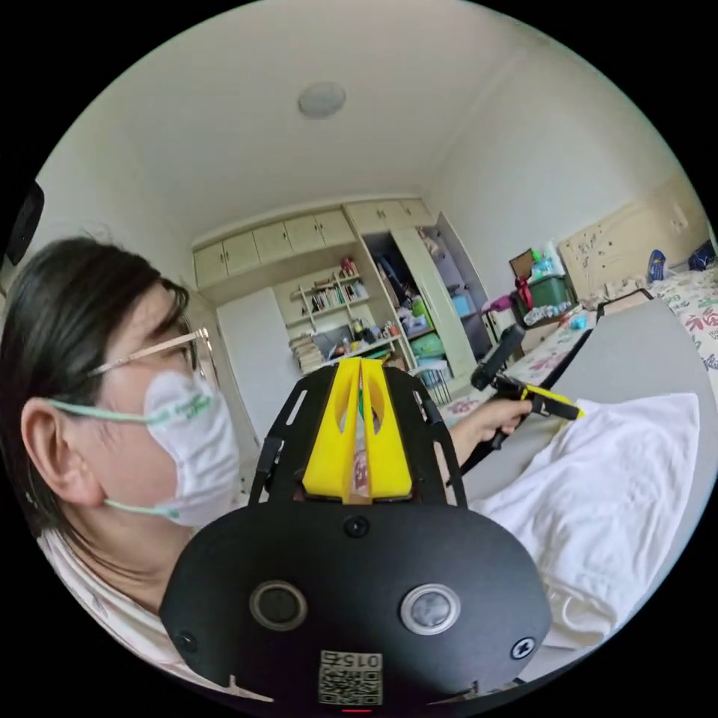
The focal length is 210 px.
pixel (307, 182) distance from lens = 2.6 metres
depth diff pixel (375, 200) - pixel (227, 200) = 1.0 metres
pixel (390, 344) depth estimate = 3.3 metres
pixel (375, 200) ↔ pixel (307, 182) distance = 1.4 metres
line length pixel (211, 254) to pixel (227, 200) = 1.0 metres
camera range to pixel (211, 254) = 2.8 metres
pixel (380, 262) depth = 3.4 metres
